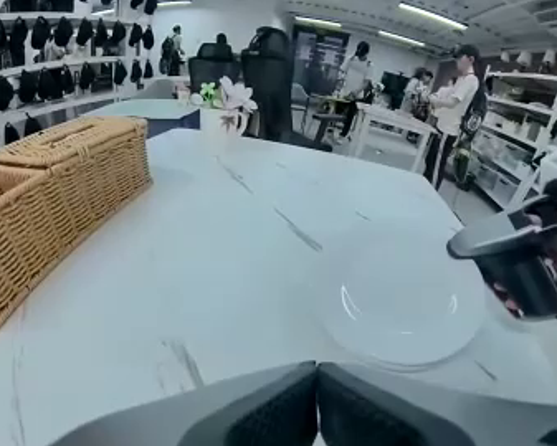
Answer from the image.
In camera coordinates, the spot at (159, 253) has a depth of 256 mm.
In this image, the depth of the spot at (285, 65) is roughly 1244 mm.
Between the spot at (232, 253) and the spot at (483, 142), the distance is 4043 mm.
The distance between the lens and the spot at (356, 422) is 73 mm.
Looking through the camera, the spot at (352, 402) is about 75 mm away.
The distance from the spot at (338, 341) to the spot at (159, 253) is 199 mm.
From the lens, the spot at (338, 341) is about 185 mm away.
The real-world distance between the spot at (352, 402) and the spot at (285, 65) is approximately 1492 mm.
